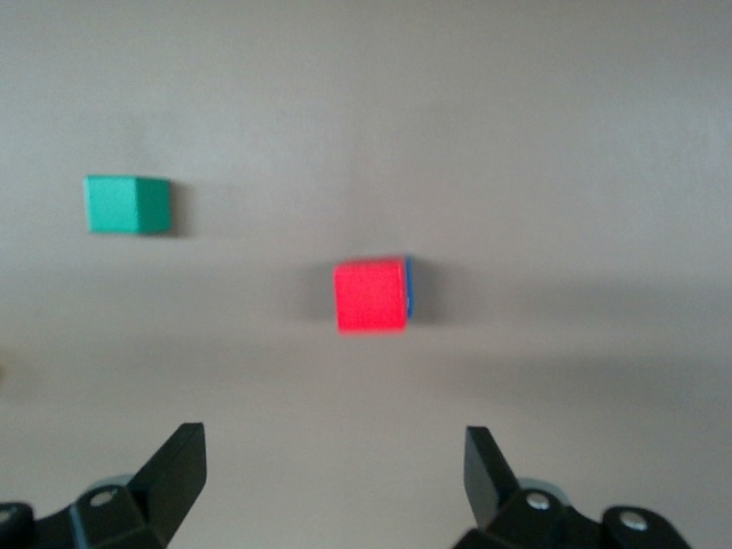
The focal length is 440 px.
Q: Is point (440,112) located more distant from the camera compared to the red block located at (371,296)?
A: Yes.
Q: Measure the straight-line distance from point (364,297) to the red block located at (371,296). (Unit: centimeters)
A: 0.5 cm
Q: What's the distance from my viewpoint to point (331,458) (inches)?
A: Roughly 17.5 in.
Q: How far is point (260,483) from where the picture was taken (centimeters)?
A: The depth is 46.1 cm.
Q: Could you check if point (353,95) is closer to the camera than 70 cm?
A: Yes.
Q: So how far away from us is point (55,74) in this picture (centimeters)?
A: About 42.3 cm from the camera.
